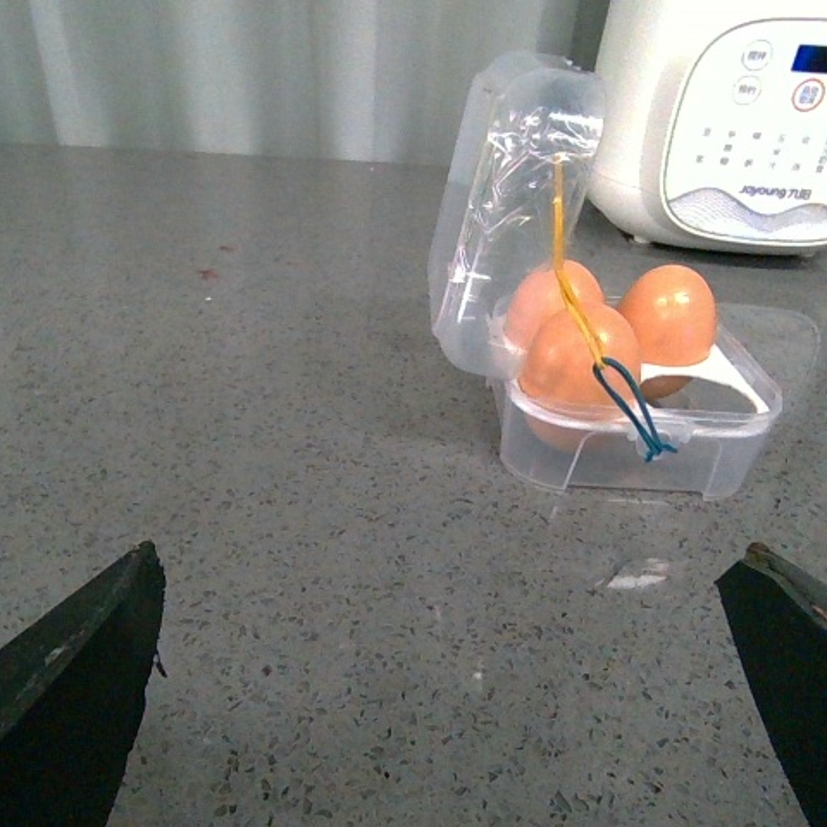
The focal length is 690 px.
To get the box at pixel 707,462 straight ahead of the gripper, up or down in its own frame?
down
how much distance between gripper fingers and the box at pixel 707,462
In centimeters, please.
18.1
